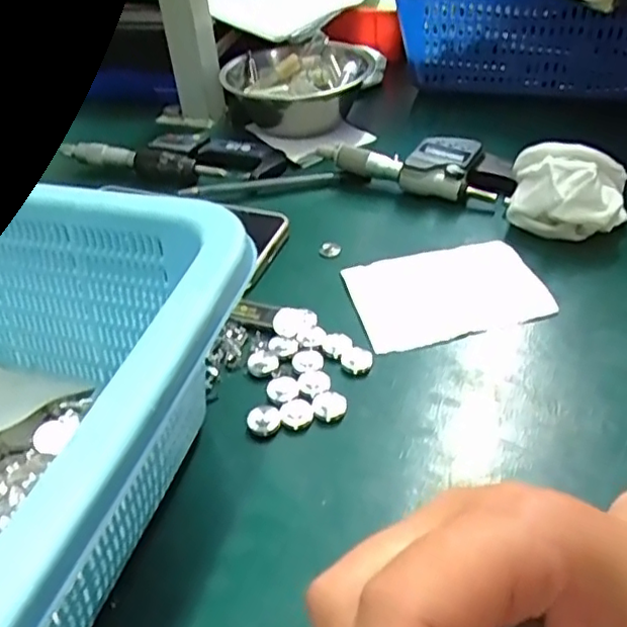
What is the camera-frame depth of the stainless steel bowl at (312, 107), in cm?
55.1
